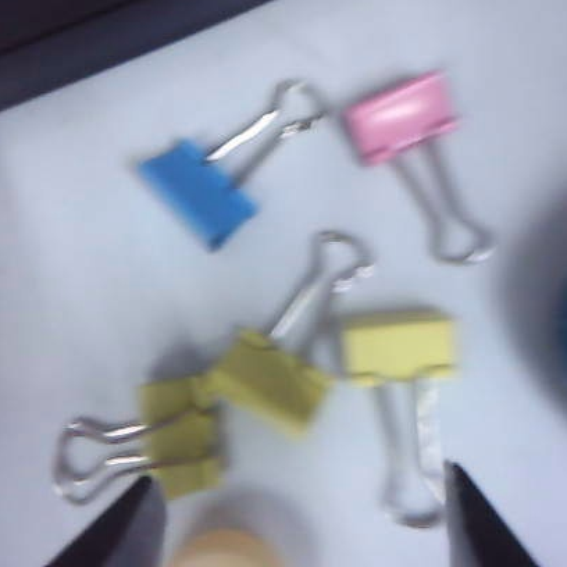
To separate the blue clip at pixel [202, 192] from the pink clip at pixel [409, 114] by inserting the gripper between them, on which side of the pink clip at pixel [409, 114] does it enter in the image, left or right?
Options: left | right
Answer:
left
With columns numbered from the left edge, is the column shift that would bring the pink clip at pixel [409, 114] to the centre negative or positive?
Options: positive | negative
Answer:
negative
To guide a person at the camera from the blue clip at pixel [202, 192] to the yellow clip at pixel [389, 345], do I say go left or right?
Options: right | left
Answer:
right
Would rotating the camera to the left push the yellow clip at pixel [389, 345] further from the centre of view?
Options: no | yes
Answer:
yes
